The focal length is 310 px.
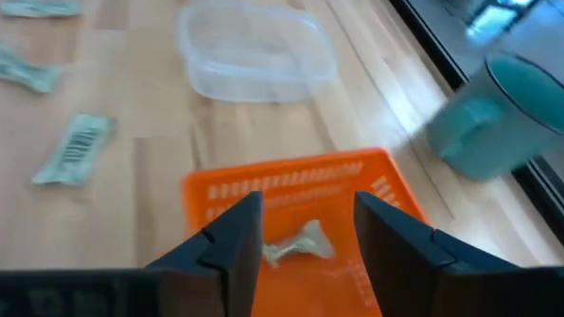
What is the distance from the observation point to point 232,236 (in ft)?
0.234

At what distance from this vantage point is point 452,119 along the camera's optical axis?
27.8 cm

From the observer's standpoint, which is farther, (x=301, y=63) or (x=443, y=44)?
(x=443, y=44)

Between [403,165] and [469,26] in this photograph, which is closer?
[403,165]

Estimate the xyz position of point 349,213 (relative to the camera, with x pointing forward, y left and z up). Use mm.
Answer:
(257, -57, -46)

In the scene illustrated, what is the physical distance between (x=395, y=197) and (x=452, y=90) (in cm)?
28.2

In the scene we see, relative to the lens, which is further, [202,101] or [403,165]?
[403,165]

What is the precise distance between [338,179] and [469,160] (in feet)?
0.537

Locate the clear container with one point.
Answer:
[252, 47]

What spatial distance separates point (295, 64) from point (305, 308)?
25.1 centimetres

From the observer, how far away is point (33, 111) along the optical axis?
8.93 inches

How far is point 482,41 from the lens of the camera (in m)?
2.710

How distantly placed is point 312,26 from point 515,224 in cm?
30.2

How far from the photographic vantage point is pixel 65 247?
0.187 metres

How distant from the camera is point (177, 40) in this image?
0.314 meters

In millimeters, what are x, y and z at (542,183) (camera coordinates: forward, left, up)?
(339, -294, -28)

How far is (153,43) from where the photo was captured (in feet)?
0.989

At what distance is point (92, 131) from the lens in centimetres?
22.7
